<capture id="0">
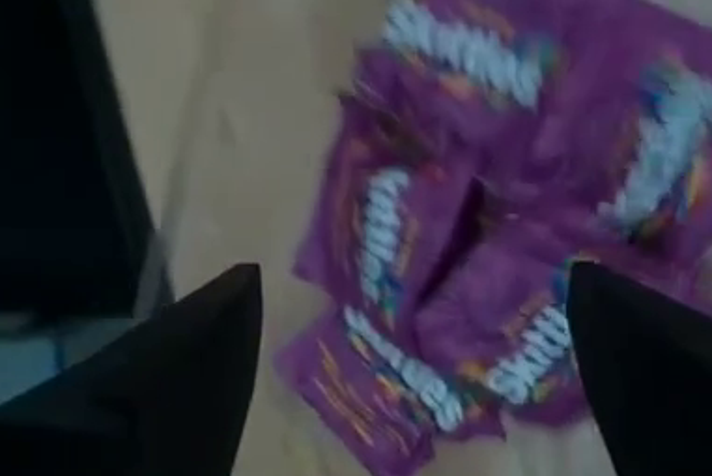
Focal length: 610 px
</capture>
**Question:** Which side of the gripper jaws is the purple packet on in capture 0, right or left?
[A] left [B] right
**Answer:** B

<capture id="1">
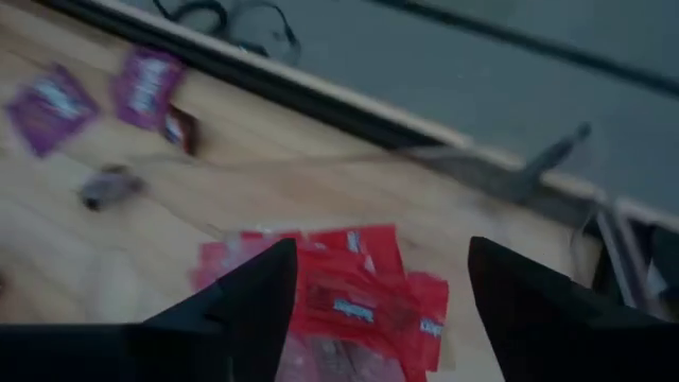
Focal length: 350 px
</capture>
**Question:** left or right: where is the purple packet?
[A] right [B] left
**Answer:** B

